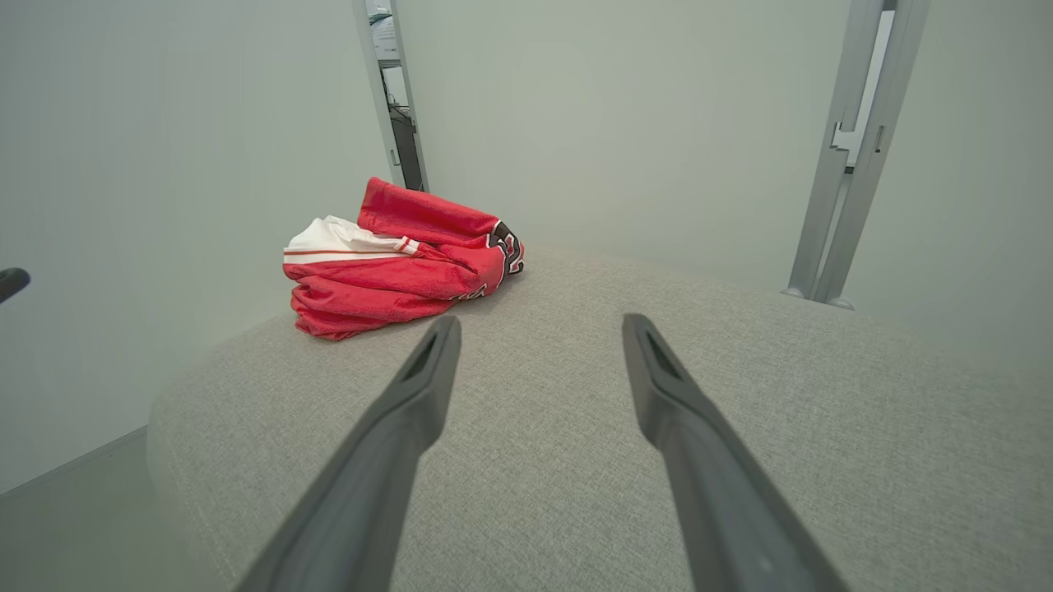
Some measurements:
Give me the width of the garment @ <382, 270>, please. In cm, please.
about 15.6 cm
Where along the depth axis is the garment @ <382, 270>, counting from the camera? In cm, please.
about 42.6 cm
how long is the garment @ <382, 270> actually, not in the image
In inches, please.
about 9.3 in
